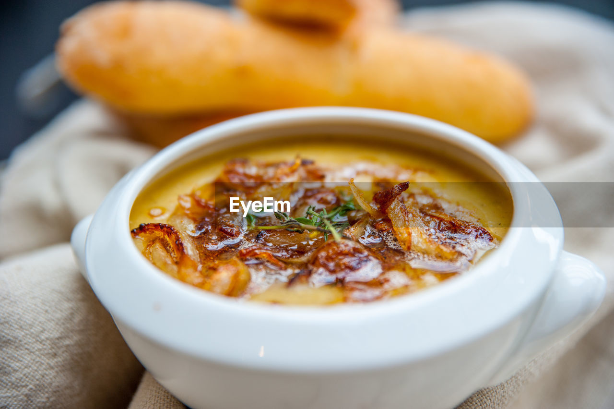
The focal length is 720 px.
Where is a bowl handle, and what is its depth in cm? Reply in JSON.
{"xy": [559, 310], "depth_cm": 16.2}
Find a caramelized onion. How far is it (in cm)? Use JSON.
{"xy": [361, 199], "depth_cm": 19.1}
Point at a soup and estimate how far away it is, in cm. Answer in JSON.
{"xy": [320, 220], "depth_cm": 19.2}
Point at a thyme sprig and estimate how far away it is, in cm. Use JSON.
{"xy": [312, 220], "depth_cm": 18.7}
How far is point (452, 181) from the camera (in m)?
0.207
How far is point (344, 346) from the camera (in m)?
0.142
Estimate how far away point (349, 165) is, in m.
0.221
